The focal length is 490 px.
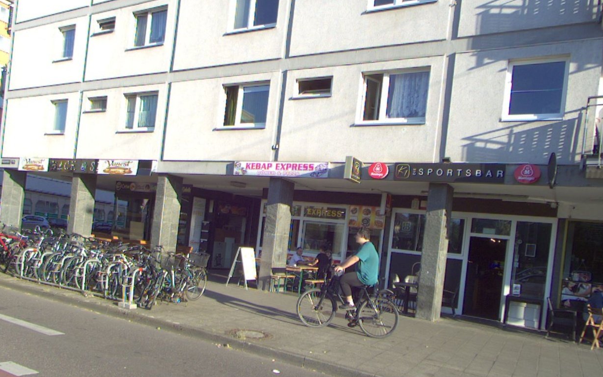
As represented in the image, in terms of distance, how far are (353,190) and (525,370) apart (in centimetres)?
798

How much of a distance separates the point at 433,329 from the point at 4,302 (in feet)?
27.8

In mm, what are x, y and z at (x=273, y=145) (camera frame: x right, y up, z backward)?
(-809, 1156, -13809)

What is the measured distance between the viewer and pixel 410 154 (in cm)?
1192

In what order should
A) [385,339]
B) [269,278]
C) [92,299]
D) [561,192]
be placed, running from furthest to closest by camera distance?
[269,278] → [561,192] → [92,299] → [385,339]

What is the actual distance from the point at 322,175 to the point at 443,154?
2975 millimetres

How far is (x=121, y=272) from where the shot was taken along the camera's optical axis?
29.4 ft

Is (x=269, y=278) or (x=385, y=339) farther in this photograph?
(x=269, y=278)

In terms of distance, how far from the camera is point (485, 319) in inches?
511

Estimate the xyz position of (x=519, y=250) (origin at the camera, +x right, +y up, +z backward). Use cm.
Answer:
(560, -155, -1293)

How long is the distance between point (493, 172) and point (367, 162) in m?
2.91

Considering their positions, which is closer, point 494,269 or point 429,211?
point 429,211

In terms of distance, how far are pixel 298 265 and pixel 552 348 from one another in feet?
23.7

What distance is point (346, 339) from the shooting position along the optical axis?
814 centimetres

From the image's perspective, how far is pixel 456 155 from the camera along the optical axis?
37.5ft

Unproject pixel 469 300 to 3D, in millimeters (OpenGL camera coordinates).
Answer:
(4904, -3159, -14422)

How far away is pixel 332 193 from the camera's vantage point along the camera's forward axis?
50.8ft

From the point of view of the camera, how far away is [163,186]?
15761 millimetres

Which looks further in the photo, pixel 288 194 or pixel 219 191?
pixel 219 191

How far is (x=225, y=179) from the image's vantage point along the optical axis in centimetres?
1550

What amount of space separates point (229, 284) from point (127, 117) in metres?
7.16

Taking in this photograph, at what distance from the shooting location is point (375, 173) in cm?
1214

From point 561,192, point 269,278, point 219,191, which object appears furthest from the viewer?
point 219,191
